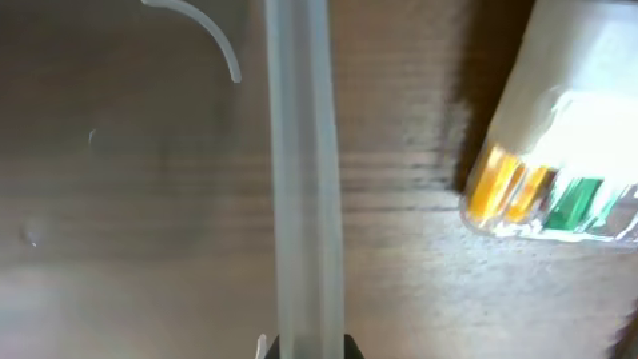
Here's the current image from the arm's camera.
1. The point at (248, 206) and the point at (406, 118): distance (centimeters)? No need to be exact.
7 centimetres
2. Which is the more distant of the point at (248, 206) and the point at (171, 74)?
the point at (248, 206)
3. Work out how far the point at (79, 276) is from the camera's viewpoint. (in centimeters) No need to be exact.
19 centimetres
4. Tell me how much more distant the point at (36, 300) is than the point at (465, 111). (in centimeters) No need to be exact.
4 centimetres
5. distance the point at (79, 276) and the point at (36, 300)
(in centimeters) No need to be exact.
3 centimetres
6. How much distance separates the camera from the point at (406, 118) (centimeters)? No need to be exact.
16 centimetres
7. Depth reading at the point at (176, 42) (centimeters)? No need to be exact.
14 centimetres
